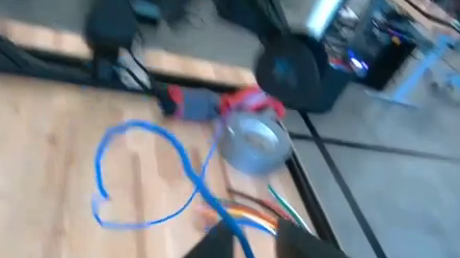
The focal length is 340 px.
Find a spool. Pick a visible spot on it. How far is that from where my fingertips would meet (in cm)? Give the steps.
Where the fingertips would meet: pixel (256, 235), depth ≈ 10.9 cm
Spool: pixel (253, 144), depth ≈ 62.9 cm
Forward = object depth - fingertip depth = 62.9 - 10.9 = 52.0 cm
Right of the fingertips ≈ 4.5 cm
Down from the fingertips ≈ -8.1 cm
Total distance = sqrt(forward^2 + right^2 + down^2) = sqrt(52.0^2 + 4.5^2 + (-8.1)^2) = 52.8 cm
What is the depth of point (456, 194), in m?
2.626
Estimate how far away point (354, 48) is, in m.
3.375
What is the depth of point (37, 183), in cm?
47.0
